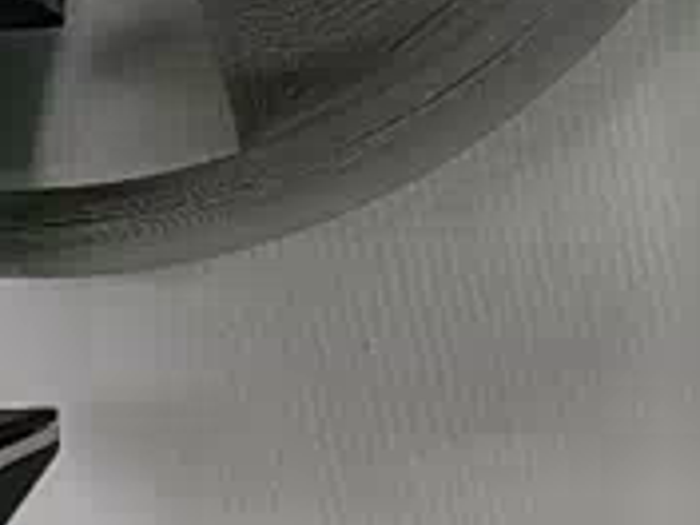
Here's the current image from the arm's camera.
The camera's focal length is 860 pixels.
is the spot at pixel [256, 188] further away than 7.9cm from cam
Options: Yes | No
Yes
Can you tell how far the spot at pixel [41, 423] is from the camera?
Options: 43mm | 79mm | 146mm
146mm
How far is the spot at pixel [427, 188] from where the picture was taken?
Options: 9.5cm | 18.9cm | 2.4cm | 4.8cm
18.9cm
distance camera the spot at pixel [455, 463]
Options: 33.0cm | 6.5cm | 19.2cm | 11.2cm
19.2cm
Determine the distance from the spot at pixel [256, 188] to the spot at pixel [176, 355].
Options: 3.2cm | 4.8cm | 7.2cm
7.2cm
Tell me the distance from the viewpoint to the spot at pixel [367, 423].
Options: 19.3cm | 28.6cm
19.3cm
